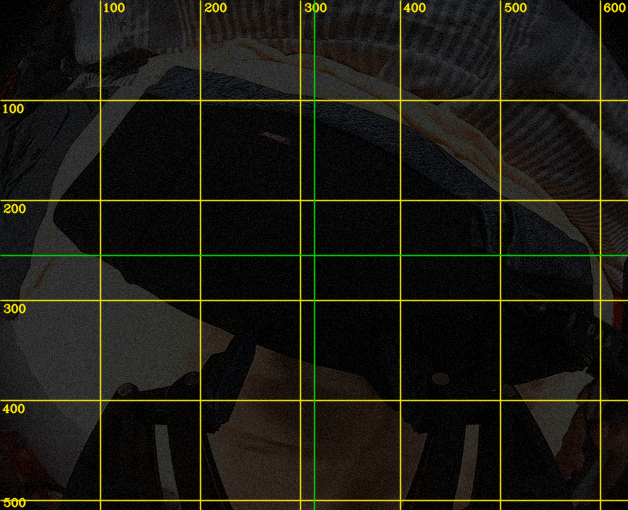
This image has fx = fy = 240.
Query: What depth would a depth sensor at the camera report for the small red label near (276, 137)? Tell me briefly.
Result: Measured from the camera, the small red label near (276, 137) is 15.3 centimeters away.
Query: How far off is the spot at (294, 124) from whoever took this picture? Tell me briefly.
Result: Relative to the camera, the spot at (294, 124) sits at a depth of 15.6 centimeters.
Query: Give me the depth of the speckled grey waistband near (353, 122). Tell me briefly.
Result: The speckled grey waistband near (353, 122) lies at roughly 15.5 centimeters from the camera.
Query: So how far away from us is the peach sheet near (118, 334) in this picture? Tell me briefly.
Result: The distance between the lens and the peach sheet near (118, 334) is 14.1 centimeters.
